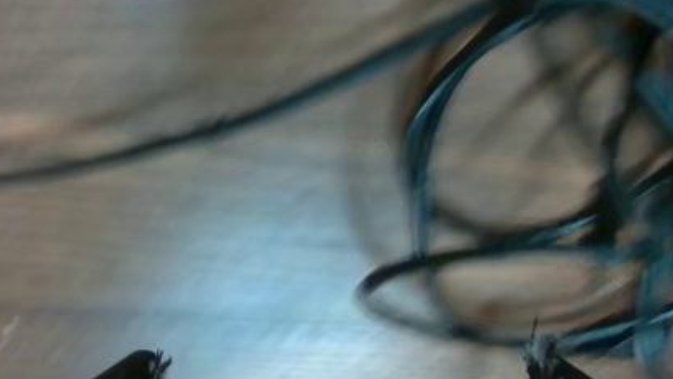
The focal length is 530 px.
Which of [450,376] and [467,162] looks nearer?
[467,162]

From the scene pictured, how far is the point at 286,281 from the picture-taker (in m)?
0.197

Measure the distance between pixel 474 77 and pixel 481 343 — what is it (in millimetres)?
109

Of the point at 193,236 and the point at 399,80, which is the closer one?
the point at 399,80

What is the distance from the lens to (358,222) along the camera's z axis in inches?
7.39

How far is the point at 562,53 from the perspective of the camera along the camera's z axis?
0.165 meters

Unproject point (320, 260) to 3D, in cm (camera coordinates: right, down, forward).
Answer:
(-0.6, 2.6, 19.4)

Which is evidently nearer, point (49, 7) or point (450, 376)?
point (49, 7)

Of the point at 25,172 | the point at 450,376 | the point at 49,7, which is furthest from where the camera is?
the point at 450,376

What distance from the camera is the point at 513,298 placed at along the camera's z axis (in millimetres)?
204

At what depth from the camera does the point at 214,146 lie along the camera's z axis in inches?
6.87

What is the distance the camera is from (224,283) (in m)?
0.197

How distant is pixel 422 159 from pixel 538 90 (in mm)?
43

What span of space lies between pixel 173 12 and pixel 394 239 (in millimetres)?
104

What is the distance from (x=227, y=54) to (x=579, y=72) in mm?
111

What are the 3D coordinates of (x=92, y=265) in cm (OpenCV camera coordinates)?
(-8.8, 2.7, 19.2)

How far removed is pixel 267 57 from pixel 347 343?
115 millimetres

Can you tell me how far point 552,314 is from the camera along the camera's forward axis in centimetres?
20.8

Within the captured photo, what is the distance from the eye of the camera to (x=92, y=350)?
20.8cm

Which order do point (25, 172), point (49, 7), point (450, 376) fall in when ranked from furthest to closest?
point (450, 376) > point (25, 172) > point (49, 7)

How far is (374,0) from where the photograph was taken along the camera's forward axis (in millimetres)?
157

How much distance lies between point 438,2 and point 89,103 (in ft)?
0.367

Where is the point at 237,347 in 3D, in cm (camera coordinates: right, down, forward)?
(-3.9, 6.2, 21.0)
